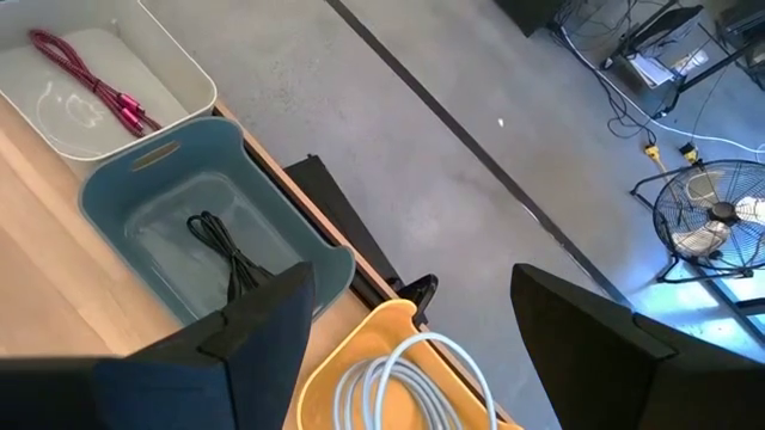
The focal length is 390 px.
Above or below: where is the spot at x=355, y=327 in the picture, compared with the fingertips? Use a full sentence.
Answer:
The spot at x=355, y=327 appears below the fingertips in the picture.
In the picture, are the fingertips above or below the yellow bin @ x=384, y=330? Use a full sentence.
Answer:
In the picture, the fingertips are above the yellow bin @ x=384, y=330.
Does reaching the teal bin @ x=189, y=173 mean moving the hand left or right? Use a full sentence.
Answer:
From the hand's current position, the teal bin @ x=189, y=173 is to the left.
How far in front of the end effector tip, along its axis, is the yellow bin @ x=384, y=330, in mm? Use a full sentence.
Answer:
Counting only the direction the gripper points, the yellow bin @ x=384, y=330 is ahead of the jaw tips by 235 mm.
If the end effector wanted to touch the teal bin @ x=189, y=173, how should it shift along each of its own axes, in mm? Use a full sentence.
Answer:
The hand-frame displacement from the fingertips to the teal bin @ x=189, y=173 is 203 mm left, 43 mm down and 280 mm forward.
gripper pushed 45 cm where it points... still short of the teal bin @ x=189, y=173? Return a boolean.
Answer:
false
